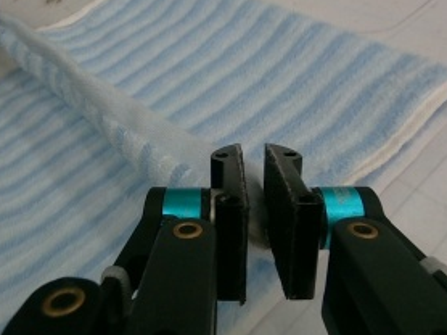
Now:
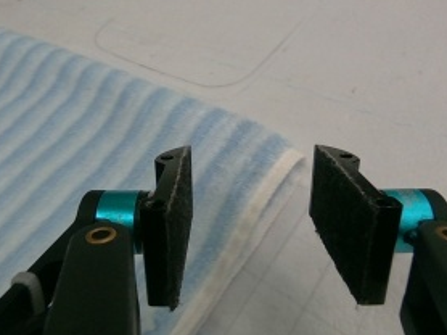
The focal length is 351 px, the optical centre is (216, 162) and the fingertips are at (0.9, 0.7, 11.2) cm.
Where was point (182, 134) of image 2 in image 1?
[344, 58]
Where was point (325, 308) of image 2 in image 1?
out of view
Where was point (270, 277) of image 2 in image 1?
[426, 188]
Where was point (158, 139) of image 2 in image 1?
[319, 61]
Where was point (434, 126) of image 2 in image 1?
out of view
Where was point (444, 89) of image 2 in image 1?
out of view
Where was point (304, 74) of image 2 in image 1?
out of view
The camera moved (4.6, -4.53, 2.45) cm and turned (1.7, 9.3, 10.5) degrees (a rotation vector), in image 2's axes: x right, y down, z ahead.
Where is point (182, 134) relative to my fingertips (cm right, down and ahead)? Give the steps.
Match in image 1: (344, 58)
Lens distortion: small
Corrected for the turn = (344, 58) rotated by (-1.7, -9.3, -10.5) degrees = (263, 58)
Shift in x = 263 − 182 = 81 px
Pixels from centre = 263 − 216 = 47 px
Depth = (focal length × move right − pixels from centre × move ahead) / shift = (351 × 4.6 − 47 × 2.45) / 81 = (1614.6 − 115.15) / 81 = 1499.45 / 81 = 18.5 cm
Right of the camera = (x − centre x) × depth / focal length = (182 − 216) × 18.5 / 351 = -1.8 cm
Down from the camera = (y − centre y) × depth / focal length = (134 − 162) × 18.5 / 351 = -1.5 cm
From the fingertips = (right, down, depth) − fingertips = (-1.8, -1.5, 18.5) − (0.9, 0.7, 11.2) = (-2.7, -2.2, 7.3) cm
Is that point where the fingertips would close? no
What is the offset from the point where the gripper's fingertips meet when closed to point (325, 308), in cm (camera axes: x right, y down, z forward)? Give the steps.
Match in image 1: out of view, so can't triangulate
Estimated depth ≈ 13.1 cm
Right of the camera = (x − centre x) × depth / focal length = (325 − 216) × 13.1 / 351 = 4.1 cm
Down from the camera = (y − centre y) × depth / focal length = (308 − 162) × 13.1 / 351 = 5.4 cm
From the fingertips = (right, down, depth) − fingertips = (4.1, 5.4, 13.1) − (0.9, 0.7, 11.2) = (3.2, 4.7, 1.9) cm
Is that point where the fingertips would close? no
